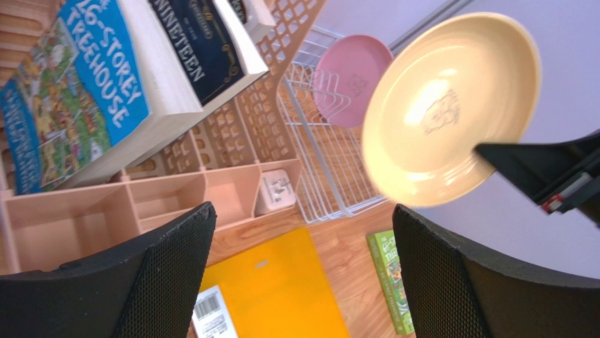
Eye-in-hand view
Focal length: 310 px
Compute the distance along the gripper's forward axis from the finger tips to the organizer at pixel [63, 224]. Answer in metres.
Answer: 0.07 metres
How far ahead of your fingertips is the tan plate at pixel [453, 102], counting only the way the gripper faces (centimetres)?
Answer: 18 centimetres
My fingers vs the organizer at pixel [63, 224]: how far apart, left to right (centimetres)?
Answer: Left: 24 centimetres
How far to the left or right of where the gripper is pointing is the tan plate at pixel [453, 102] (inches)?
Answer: Right: 6 inches
